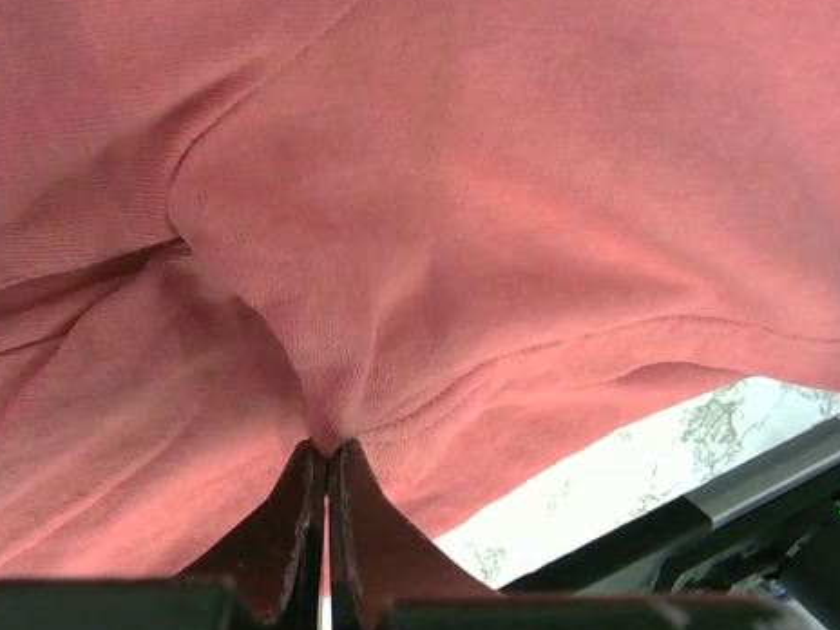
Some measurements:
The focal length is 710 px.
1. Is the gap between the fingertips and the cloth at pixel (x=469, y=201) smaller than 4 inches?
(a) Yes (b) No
a
